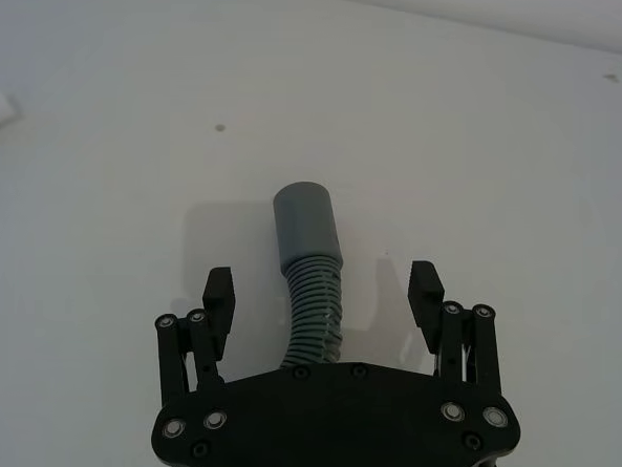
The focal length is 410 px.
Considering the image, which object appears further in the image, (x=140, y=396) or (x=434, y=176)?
(x=434, y=176)

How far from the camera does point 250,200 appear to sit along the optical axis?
0.238 meters

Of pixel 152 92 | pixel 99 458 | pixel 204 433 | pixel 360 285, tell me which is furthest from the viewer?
pixel 152 92

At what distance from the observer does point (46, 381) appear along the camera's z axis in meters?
0.185

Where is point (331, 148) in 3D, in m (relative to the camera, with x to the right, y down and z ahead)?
(0.013, -0.054, 0.260)

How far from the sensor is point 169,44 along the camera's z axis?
11.57 inches

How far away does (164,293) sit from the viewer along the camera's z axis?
0.685 feet

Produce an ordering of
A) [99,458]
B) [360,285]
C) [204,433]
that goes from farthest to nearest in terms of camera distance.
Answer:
[360,285] > [99,458] > [204,433]

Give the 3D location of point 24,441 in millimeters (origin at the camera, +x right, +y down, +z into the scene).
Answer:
(-121, 88, 172)

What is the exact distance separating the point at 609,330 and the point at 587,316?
0.037 feet

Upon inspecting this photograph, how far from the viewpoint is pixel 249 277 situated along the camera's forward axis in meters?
0.216

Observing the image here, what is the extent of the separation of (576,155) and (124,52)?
317mm

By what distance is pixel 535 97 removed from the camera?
29.4 cm

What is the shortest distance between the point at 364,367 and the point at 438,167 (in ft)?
0.566

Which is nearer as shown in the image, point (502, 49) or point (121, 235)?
point (121, 235)

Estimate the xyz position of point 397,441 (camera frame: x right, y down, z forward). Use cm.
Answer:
(2.1, 5.0, 9.9)

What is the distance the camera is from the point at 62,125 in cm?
25.4

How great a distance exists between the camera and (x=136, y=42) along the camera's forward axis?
0.961 ft

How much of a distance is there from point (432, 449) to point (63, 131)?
10.44 inches

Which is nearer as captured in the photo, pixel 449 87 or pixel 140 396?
pixel 140 396

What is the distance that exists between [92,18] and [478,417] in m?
0.354

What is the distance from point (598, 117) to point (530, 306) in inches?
6.63

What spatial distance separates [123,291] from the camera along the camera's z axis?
8.18 inches
